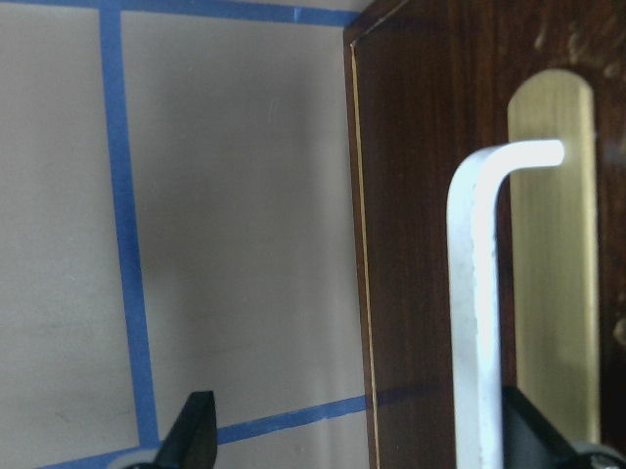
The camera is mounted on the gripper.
TCP to the pale metal handle at (478, 313), side/vertical/depth components in m? Leave out the unit. Use signs: + is right and up and forward. (0.033, 0.040, -0.030)
Can you tell me the distance from the gripper's fingers to the brass plate at (554, 243) in m? Leave out the unit. 0.084
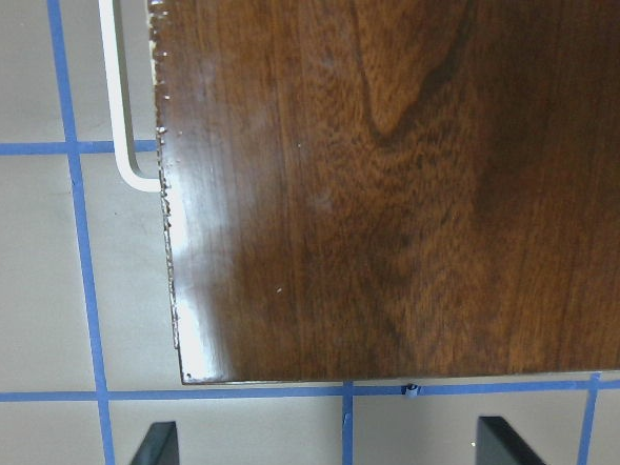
TCP to the white handle at (119, 104), side/vertical/depth components in m? Leave out the unit. Count right and up and forward as positive. (-0.112, 0.131, 0.143)
